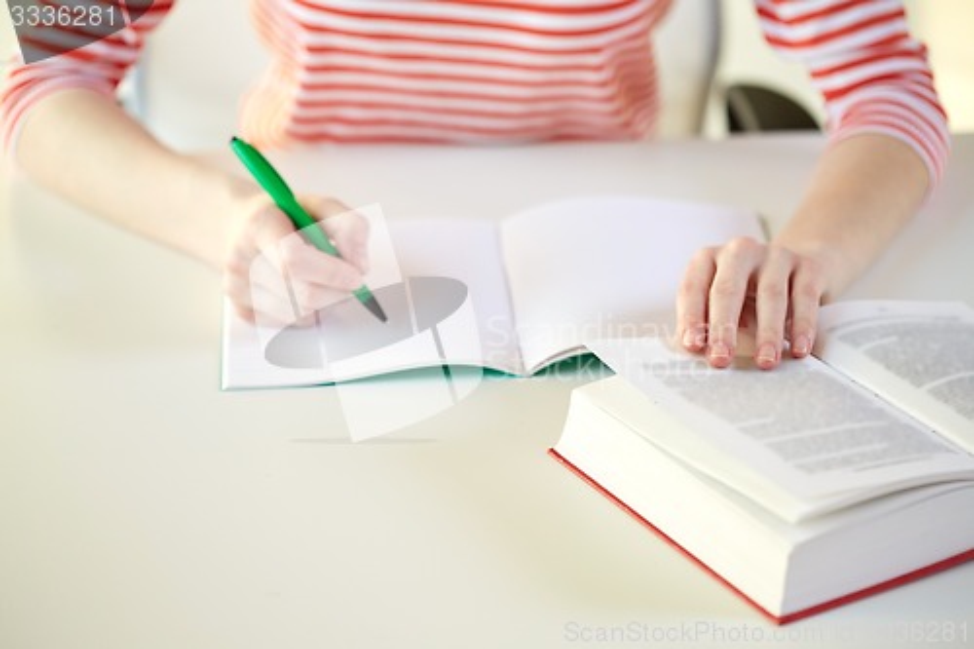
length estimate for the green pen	0.129 m.
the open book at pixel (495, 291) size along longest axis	0.302 m.
